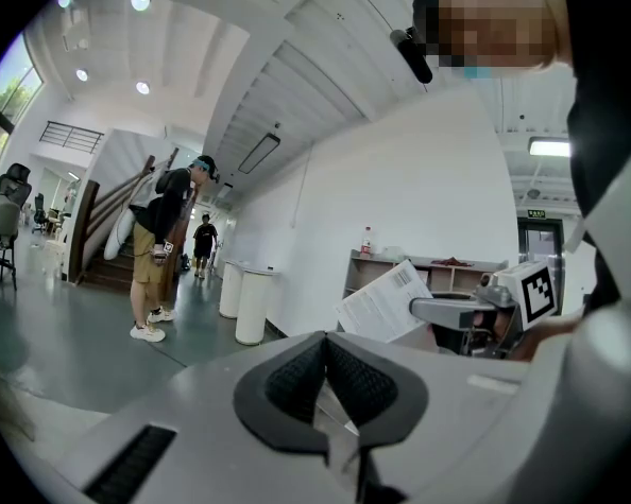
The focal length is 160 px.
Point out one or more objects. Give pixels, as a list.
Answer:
- staircase [99, 238]

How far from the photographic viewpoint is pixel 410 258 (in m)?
0.895

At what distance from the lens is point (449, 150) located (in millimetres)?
787

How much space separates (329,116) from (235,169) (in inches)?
94.31

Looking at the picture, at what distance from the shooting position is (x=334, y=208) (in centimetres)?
148.4

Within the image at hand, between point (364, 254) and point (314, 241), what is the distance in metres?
0.622

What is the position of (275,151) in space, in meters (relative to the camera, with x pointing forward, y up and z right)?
(2.388, 1.680, -0.669)

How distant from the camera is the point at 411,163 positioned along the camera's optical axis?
99.2cm

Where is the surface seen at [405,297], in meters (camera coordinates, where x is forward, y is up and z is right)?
(0.188, -0.060, 0.117)

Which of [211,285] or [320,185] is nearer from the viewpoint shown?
[320,185]

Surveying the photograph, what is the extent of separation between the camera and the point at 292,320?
158.4cm

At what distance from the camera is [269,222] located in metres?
2.488

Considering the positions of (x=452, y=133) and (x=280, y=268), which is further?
(x=280, y=268)

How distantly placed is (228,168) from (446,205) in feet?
12.570

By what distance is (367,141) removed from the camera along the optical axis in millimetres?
1358

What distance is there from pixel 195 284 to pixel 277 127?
11.004ft

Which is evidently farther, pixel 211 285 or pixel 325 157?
pixel 211 285

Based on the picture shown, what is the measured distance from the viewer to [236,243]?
3.645 m
